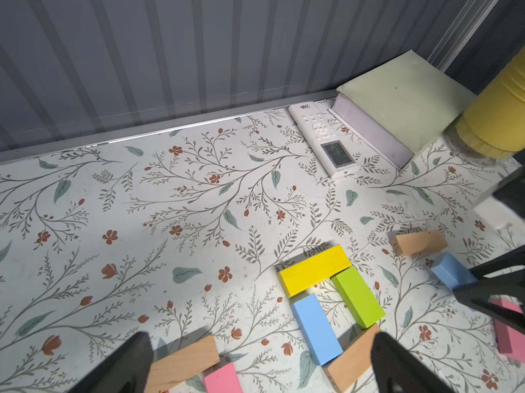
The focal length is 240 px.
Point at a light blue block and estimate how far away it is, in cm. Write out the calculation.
Position in the image: (452, 274)
Opposite edges: (442, 282), (461, 263)
Size in pixels = √((461 - 442)² + (282 - 263)²) = 27 px
True size ≈ 3.2 cm
Distance from the camera = focal length · true size / size in pixels = 240 · 3.2 / 27 = 28.4 cm
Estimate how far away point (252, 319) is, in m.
0.26
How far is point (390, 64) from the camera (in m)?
0.49
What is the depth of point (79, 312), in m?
0.24
